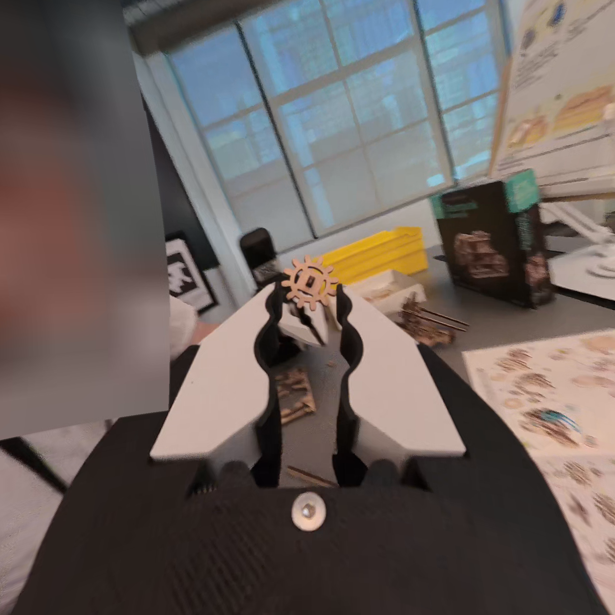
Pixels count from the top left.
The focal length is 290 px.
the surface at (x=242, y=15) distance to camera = 2.59 metres
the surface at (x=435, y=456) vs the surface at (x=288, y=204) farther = the surface at (x=288, y=204)
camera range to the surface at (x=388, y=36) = 2.65 metres
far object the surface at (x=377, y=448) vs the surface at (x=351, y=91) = the surface at (x=351, y=91)
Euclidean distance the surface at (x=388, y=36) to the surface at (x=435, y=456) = 3.68 metres
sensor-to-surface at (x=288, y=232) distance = 3.10 metres
